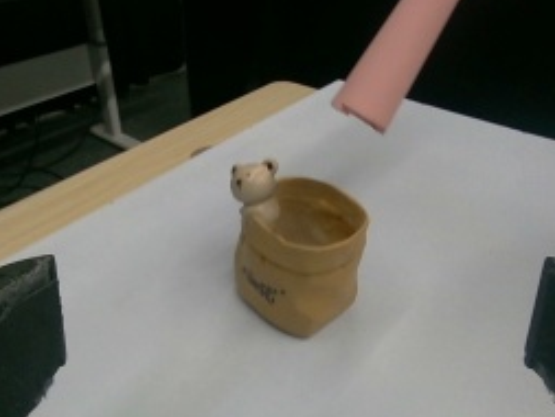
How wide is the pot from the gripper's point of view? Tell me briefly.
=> The real-world width of the pot is close to 8.1 cm.
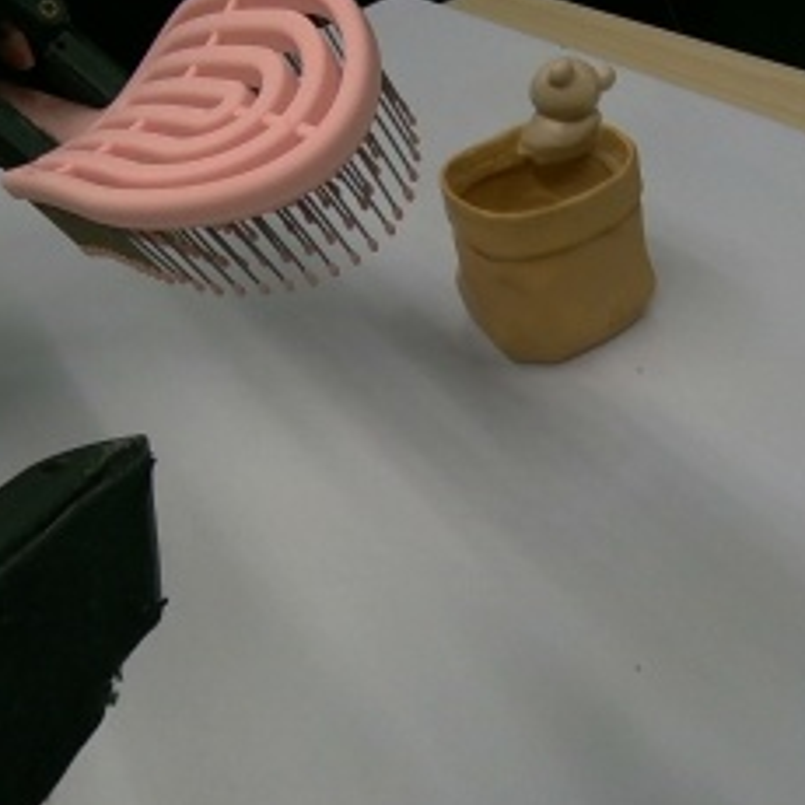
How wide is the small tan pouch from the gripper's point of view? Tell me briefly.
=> The real-world width of the small tan pouch is close to 7.3 cm.
